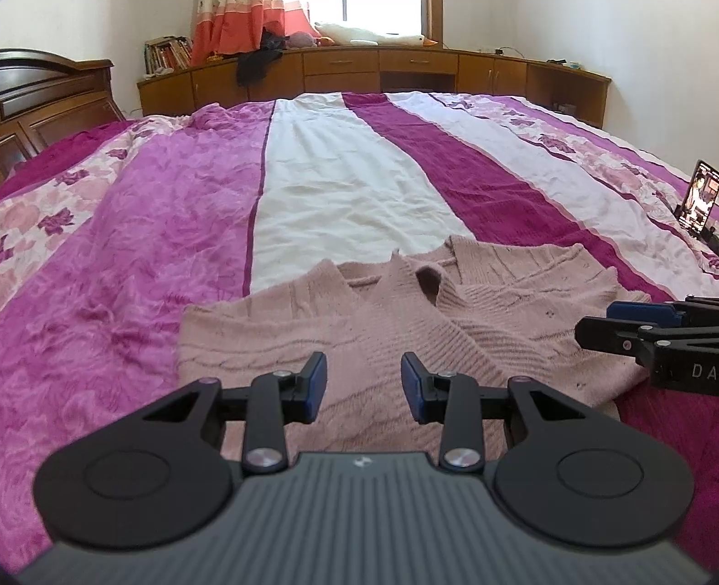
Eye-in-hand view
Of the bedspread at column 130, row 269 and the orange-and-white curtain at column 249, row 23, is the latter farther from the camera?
Yes.
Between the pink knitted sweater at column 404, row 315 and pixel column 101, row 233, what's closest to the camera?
pink knitted sweater at column 404, row 315
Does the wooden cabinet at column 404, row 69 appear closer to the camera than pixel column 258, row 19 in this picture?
No.
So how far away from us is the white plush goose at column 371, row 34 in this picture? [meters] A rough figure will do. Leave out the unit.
1.97
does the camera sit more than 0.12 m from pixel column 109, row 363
Yes.
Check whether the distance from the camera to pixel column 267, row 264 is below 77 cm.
Yes.
